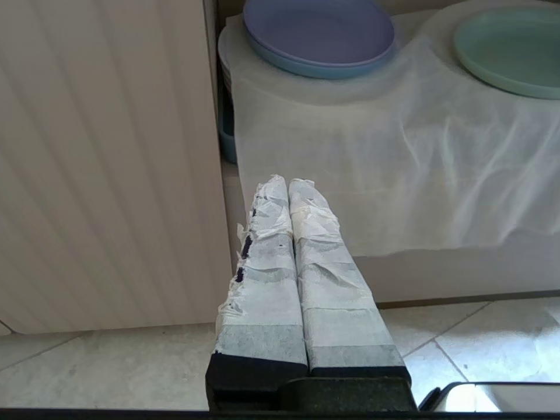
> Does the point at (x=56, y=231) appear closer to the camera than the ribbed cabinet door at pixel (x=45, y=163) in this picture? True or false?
false
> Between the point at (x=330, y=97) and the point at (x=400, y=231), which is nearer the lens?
point at (x=330, y=97)
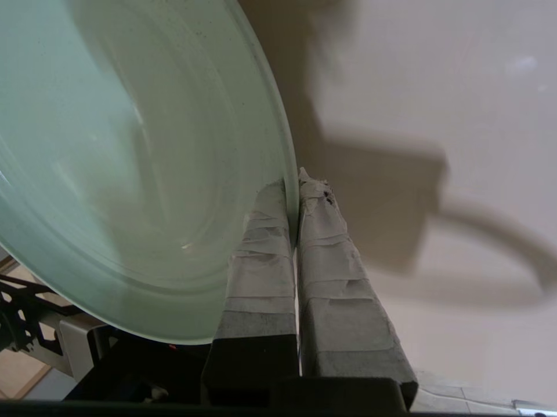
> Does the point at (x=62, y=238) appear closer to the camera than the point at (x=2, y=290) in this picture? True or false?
true
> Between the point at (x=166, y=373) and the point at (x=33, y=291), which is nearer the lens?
point at (x=166, y=373)
